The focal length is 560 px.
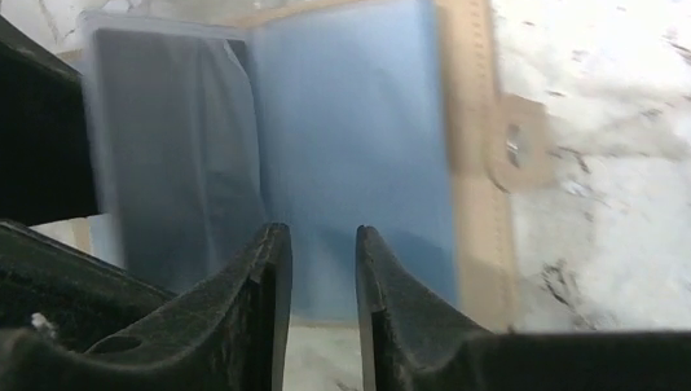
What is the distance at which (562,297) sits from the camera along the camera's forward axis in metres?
0.167

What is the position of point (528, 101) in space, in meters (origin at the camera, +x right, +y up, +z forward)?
(0.053, 0.027, 0.161)

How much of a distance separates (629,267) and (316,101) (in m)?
0.102

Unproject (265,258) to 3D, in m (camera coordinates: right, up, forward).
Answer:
(-0.016, -0.013, 0.116)

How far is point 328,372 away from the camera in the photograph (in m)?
0.194

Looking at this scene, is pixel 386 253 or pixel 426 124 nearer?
pixel 386 253

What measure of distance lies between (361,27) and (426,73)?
0.023 meters

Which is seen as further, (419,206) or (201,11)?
(201,11)

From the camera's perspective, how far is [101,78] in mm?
131

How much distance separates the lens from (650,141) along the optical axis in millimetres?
153

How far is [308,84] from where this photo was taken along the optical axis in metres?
0.171

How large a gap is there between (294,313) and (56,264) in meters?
0.107

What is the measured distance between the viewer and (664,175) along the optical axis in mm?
153

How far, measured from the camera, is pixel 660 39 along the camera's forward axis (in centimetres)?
14.9

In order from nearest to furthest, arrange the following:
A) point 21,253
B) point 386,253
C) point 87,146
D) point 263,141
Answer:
point 21,253, point 386,253, point 87,146, point 263,141

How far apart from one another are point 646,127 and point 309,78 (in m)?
0.097

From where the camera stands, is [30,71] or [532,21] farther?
[532,21]

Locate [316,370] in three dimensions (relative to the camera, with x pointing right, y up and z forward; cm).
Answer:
(-1.0, -6.0, 19.5)

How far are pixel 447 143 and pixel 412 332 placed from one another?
9.9 centimetres

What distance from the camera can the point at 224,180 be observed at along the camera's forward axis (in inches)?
6.53

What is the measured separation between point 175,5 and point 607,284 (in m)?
0.165

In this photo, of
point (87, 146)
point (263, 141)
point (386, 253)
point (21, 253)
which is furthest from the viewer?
point (263, 141)

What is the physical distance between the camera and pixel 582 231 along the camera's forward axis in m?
0.162
